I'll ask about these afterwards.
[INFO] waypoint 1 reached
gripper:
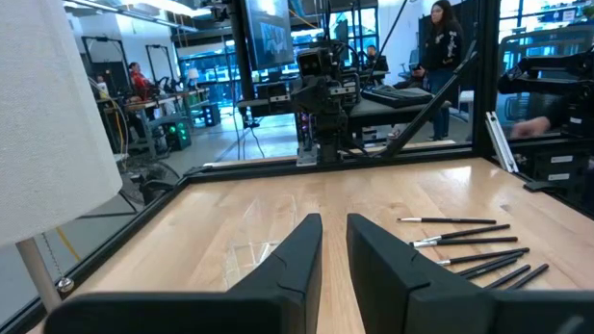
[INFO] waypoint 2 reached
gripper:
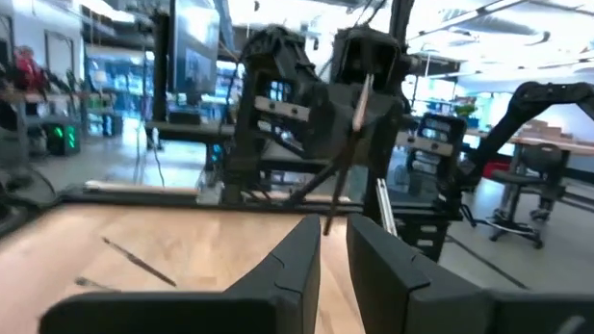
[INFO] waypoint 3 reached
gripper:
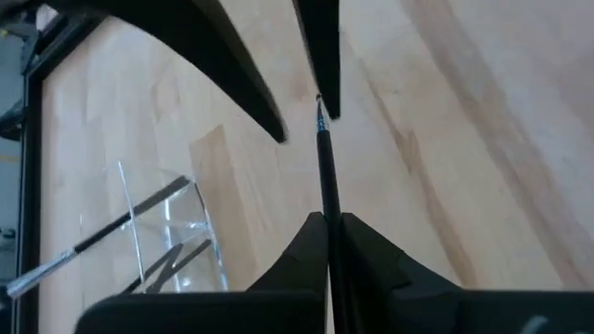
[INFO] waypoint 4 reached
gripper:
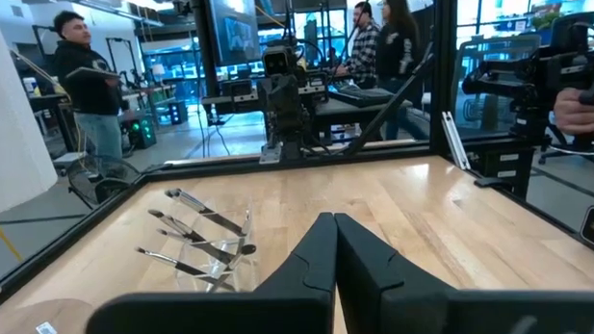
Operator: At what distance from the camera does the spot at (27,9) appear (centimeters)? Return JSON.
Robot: {"estimate_cm": 416.8}
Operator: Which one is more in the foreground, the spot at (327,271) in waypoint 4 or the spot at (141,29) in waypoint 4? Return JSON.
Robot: {"estimate": "spot at (327,271) in waypoint 4"}
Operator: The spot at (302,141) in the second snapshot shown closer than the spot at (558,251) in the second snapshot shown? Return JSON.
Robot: {"estimate": true}
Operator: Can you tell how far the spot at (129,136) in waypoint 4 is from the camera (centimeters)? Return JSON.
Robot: {"estimate_cm": 469.3}
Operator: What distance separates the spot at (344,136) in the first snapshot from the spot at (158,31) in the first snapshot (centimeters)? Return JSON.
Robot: {"estimate_cm": 505.1}
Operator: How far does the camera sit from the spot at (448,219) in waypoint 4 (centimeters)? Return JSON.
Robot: {"estimate_cm": 46.9}
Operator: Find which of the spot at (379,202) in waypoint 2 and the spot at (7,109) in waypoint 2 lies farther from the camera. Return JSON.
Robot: {"estimate": "spot at (7,109) in waypoint 2"}
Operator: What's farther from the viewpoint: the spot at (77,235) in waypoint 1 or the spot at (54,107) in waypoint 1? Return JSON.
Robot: {"estimate": "spot at (77,235) in waypoint 1"}
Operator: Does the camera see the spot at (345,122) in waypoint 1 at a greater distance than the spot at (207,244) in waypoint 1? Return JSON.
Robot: {"estimate": true}
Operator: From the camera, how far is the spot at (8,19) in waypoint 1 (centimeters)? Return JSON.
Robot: {"estimate_cm": 18.2}
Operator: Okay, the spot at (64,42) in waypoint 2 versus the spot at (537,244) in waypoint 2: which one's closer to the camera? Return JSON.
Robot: {"estimate": "spot at (537,244) in waypoint 2"}
